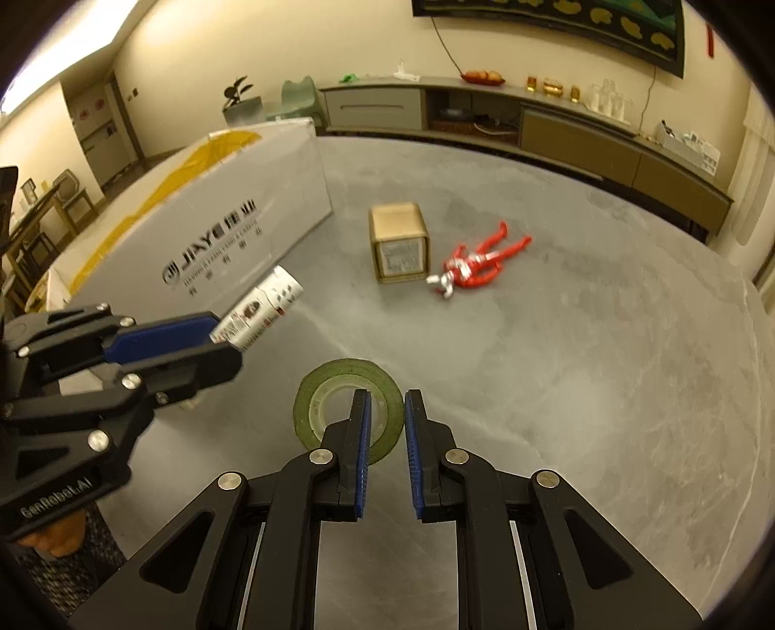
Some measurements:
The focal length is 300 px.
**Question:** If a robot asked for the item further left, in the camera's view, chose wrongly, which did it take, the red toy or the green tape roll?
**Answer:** the red toy

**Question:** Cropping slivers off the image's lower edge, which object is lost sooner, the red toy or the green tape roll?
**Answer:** the green tape roll

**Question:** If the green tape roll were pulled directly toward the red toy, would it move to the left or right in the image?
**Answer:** right

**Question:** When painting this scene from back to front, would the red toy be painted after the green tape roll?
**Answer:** no

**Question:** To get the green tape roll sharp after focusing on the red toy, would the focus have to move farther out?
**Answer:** no

